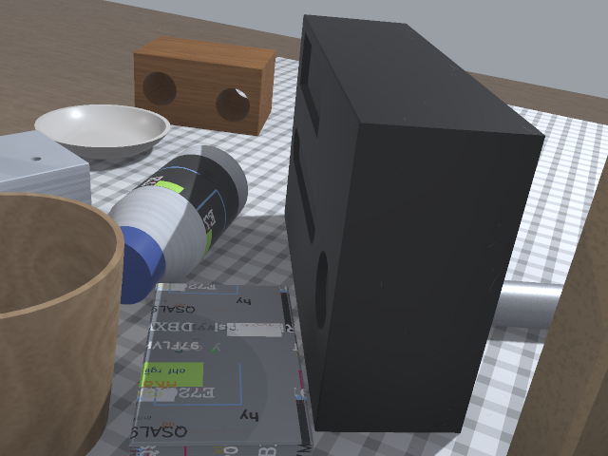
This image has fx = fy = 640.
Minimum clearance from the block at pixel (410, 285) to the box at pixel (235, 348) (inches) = 0.3
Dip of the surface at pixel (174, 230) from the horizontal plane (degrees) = 55
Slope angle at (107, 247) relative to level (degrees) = 85
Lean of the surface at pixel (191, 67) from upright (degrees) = 0
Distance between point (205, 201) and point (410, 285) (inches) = 5.0
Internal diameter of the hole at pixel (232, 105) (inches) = 1.0
